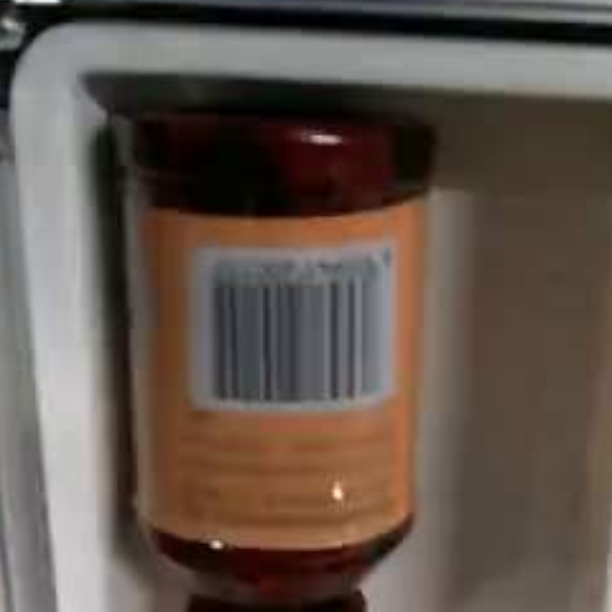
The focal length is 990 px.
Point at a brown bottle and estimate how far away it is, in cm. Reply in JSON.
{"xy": [279, 220], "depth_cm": 12.6}
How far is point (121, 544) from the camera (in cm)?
15.5
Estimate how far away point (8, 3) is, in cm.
12.2
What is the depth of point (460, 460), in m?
0.177
